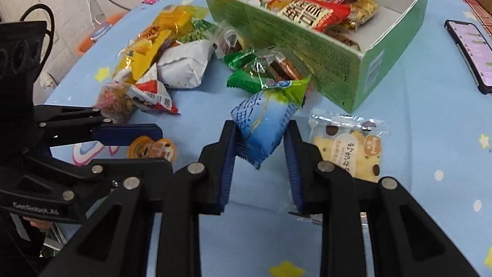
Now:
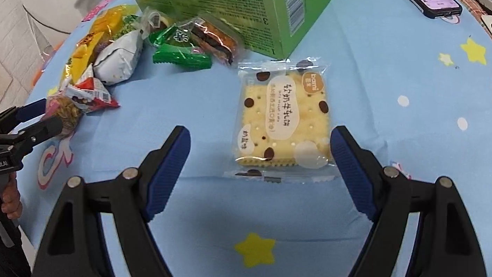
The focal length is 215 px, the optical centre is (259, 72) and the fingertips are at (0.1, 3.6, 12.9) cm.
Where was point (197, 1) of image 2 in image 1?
[280, 34]
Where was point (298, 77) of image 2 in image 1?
[361, 137]
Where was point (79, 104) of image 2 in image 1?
[138, 103]
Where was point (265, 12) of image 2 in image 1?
[349, 72]
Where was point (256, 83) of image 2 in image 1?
[324, 136]
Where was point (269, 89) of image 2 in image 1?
[335, 144]
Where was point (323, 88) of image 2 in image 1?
[380, 152]
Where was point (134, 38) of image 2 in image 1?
[205, 49]
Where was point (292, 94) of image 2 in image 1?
[353, 153]
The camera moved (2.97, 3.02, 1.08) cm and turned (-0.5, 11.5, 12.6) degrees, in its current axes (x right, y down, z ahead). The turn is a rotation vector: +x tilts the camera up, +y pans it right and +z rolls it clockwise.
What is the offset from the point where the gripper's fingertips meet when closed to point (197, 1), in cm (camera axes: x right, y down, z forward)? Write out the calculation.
In image 1: (280, 34)
Lens distortion: too large to triangulate
Estimated depth ≈ 19.0 cm
Right of the camera ≈ -5.8 cm
Down from the camera ≈ -6.8 cm
From the fingertips = (right, down, depth) - fingertips = (-5.8, -6.8, 19.0) - (0.1, 3.6, 12.9) = (-5.9, -10.4, 6.1) cm
Between the fingers? no
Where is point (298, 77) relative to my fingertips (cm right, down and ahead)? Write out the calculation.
In image 1: (361, 137)
Lens distortion: too large to triangulate
Estimated depth ≈ 14.8 cm
Right of the camera = (x - centre x) · depth / focal length = (298 - 259) · 14.8 / 215 = 2.7 cm
Down from the camera = (y - centre y) · depth / focal length = (77 - 72) · 14.8 / 215 = 0.3 cm
From the fingertips = (right, down, depth) - fingertips = (2.7, 0.3, 14.8) - (0.1, 3.6, 12.9) = (2.6, -3.3, 1.9) cm
Between the fingers? no
